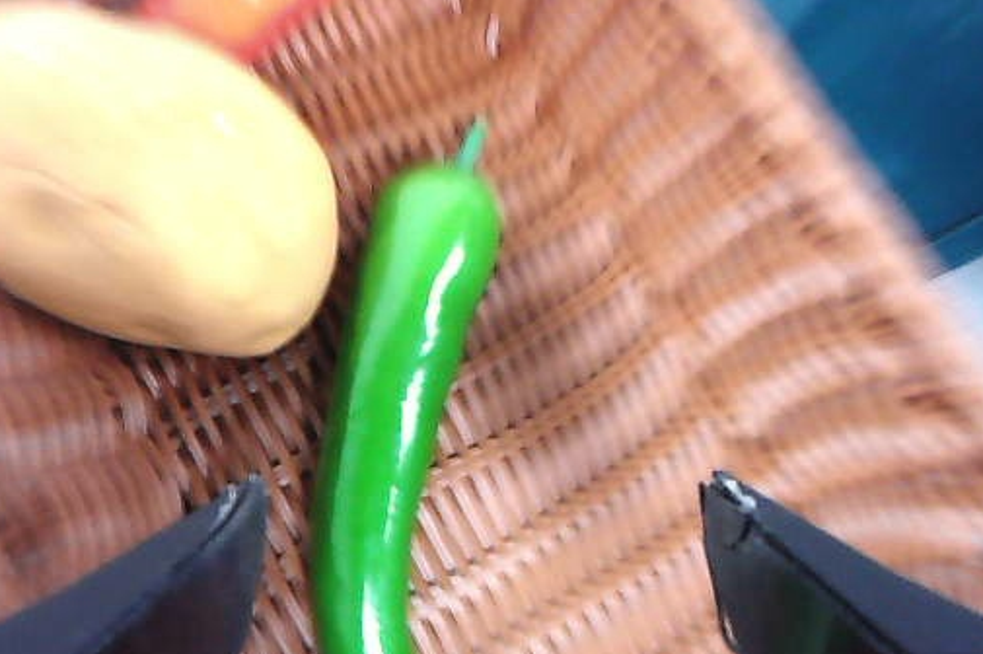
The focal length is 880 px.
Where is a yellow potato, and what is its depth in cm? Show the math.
Position in the image: (106, 180)
Edges: (56, 315), (165, 25)
Apparent span = sqrt((165 - 56)**2 + (315 - 25)**2) = 310 px
True span ~ 6.9 cm
Distance = focal length * true span / apparent span = 880 * 6.9 / 310 = 19.6 cm
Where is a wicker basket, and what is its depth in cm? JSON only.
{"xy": [668, 347], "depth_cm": 24.7}
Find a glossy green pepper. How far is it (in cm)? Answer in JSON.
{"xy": [398, 444], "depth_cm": 20.8}
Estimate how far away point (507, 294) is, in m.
0.25
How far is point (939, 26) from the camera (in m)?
0.29
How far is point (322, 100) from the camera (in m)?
0.25
